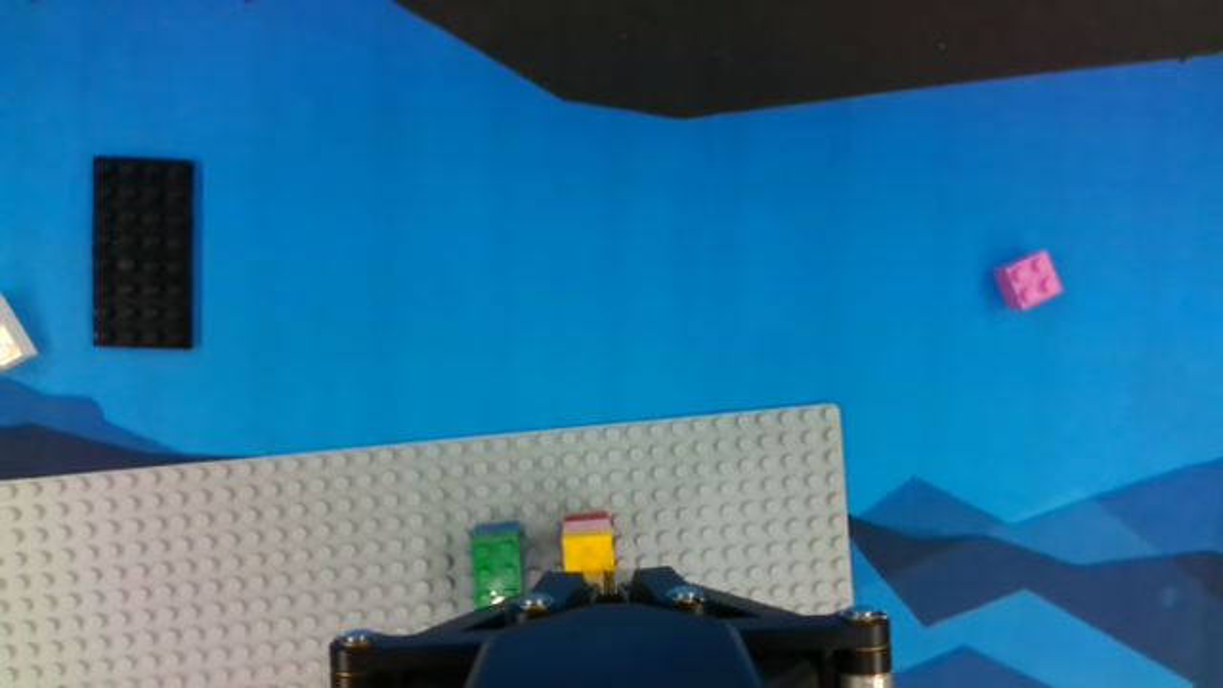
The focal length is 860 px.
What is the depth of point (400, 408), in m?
0.304
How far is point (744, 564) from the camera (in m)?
0.316
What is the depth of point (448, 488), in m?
0.305
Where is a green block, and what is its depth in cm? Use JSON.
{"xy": [493, 543], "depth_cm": 29.2}
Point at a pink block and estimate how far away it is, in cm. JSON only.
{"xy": [1029, 283], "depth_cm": 31.1}
